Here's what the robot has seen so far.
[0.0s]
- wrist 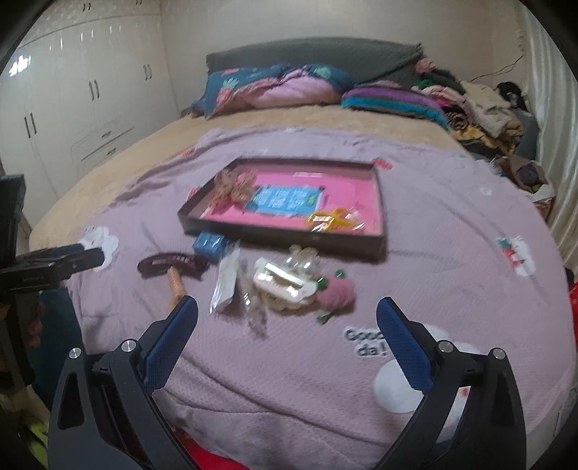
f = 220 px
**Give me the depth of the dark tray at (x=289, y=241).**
Close to 282 mm.

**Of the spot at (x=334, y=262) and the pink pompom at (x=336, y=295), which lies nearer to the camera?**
That's the pink pompom at (x=336, y=295).

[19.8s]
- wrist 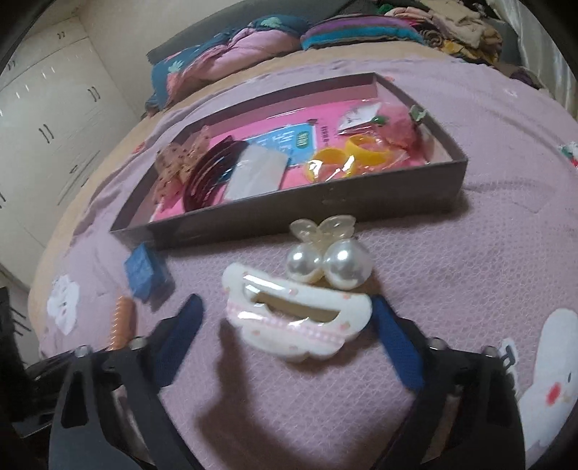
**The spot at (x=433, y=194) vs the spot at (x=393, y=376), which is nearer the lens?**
the spot at (x=393, y=376)

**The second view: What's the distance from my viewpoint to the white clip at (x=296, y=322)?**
About 93 mm.

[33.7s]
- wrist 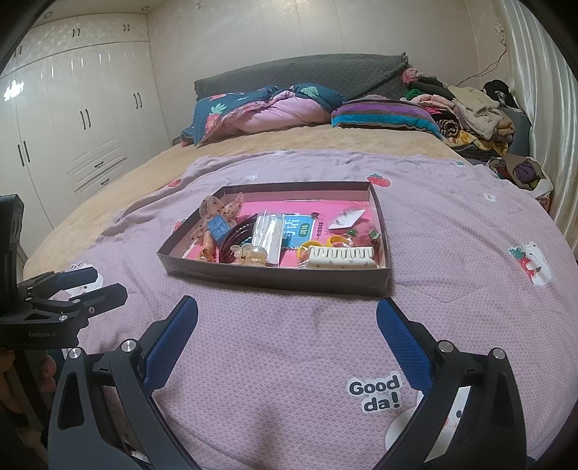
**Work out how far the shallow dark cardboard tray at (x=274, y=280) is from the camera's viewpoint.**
Somewhere near 239 mm.

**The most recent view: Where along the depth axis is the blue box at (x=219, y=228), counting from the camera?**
Estimated at 320 mm.

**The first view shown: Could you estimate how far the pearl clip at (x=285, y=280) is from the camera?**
Estimated at 234 mm.

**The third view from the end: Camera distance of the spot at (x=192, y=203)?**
The camera is 355 mm from the spot at (x=192, y=203).

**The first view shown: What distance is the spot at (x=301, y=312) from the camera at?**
About 226 mm from the camera.

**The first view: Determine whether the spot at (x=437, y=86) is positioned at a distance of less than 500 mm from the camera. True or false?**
False

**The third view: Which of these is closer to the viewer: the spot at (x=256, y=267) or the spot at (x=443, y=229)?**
The spot at (x=256, y=267).

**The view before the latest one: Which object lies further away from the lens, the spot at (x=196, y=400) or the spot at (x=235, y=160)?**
The spot at (x=235, y=160) sits farther back.

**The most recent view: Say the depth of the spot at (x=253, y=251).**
261 mm, roughly.

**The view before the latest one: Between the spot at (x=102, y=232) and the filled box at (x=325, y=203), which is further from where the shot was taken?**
The spot at (x=102, y=232) is farther.

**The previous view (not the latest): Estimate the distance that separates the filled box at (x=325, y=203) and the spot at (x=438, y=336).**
roughly 94 mm

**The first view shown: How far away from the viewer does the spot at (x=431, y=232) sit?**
Its depth is about 283 mm.

